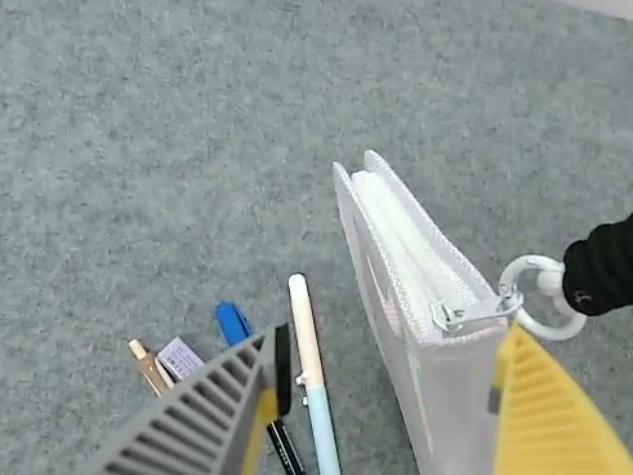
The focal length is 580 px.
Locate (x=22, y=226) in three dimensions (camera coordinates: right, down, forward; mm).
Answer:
(-169, -6, 339)

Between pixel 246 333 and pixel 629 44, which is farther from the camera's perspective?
pixel 629 44

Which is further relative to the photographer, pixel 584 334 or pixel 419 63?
pixel 419 63

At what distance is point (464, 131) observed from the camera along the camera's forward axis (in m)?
0.485

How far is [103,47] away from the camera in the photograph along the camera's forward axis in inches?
15.84

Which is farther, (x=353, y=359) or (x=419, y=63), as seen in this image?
(x=419, y=63)

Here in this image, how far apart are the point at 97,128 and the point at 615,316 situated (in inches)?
16.03

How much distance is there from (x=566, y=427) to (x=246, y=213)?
0.307 m

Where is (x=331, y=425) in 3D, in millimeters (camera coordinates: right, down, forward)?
(9, 114, 354)

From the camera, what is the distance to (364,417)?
0.362 m

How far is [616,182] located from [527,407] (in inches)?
19.00

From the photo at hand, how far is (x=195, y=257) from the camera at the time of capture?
36.6 centimetres

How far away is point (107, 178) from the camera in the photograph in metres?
0.367

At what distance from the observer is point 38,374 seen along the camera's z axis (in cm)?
31.2

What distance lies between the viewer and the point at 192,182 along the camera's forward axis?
1.263 ft

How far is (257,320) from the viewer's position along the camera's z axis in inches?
14.29

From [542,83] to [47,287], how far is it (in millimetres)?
448

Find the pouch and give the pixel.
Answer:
(413, 296)
